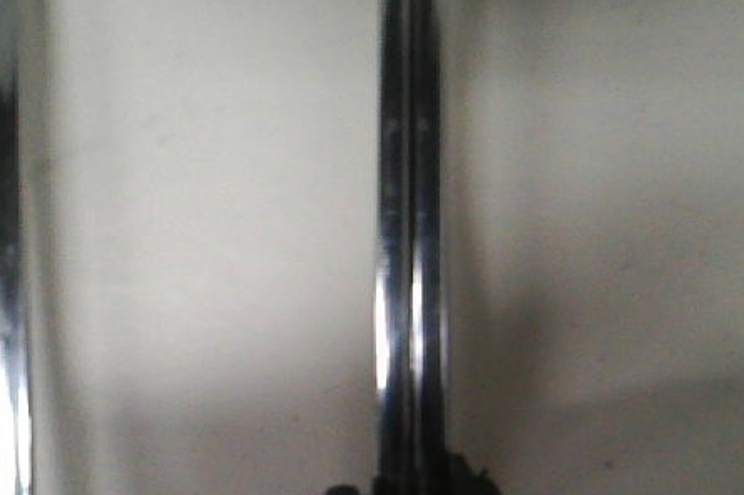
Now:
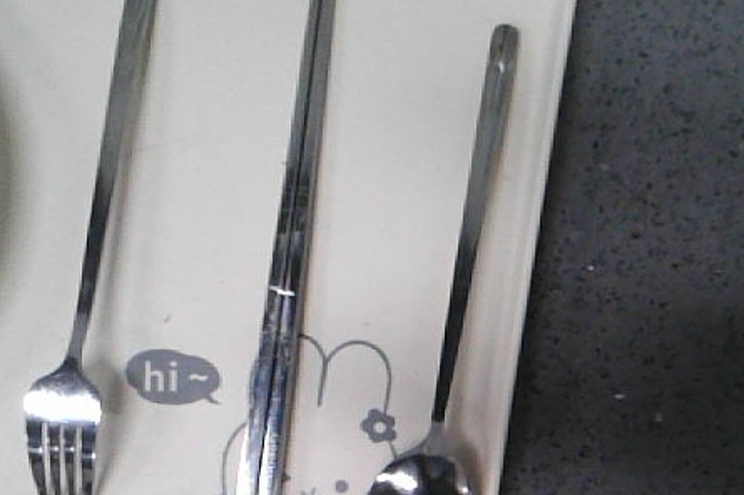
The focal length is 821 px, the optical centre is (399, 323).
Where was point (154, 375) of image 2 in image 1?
out of view
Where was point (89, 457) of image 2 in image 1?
out of view
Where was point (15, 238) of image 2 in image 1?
out of view
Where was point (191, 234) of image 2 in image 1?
[213, 328]
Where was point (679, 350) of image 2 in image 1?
out of view
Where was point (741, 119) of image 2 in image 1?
out of view
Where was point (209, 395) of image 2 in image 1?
out of view
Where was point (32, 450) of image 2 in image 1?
out of view
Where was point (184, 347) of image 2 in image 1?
out of view
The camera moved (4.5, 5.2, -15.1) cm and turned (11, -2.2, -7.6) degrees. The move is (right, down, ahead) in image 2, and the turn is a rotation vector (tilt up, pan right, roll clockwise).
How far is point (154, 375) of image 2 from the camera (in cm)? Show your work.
Match in image 1: out of view, so can't triangulate
Estimated depth ≈ 28.0 cm
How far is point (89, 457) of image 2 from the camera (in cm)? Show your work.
Match in image 1: out of view, so can't triangulate
Estimated depth ≈ 27.4 cm
